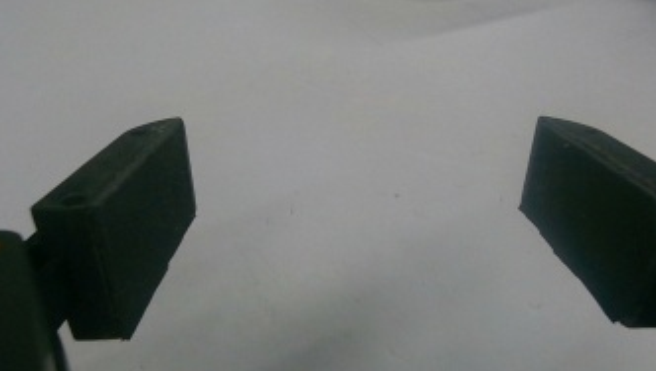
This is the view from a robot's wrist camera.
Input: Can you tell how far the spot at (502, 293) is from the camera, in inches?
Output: About 5.7 in from the camera.
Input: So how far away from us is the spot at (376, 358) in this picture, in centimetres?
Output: The depth is 12.8 cm.
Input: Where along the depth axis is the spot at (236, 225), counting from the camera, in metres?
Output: 0.157 m from the camera.
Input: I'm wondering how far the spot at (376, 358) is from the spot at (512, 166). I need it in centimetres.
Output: Estimated: 10.7 cm.
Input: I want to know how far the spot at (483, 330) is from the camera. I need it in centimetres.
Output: It's 13.6 cm away.
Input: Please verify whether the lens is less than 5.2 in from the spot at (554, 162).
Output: Yep
